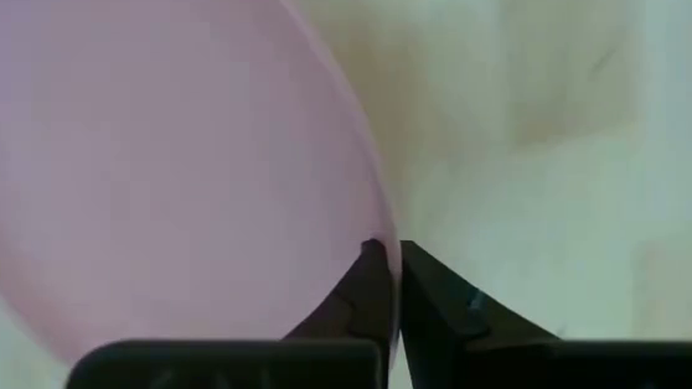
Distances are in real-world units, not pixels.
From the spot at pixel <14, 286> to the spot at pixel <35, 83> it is 9 centimeters.
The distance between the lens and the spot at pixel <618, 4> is 14 centimeters.
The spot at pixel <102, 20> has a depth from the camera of 14 centimeters.
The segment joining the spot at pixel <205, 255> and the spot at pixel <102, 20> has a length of 9 centimeters.
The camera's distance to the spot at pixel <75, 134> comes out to 16 centimeters.
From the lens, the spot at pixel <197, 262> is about 17 centimeters away.
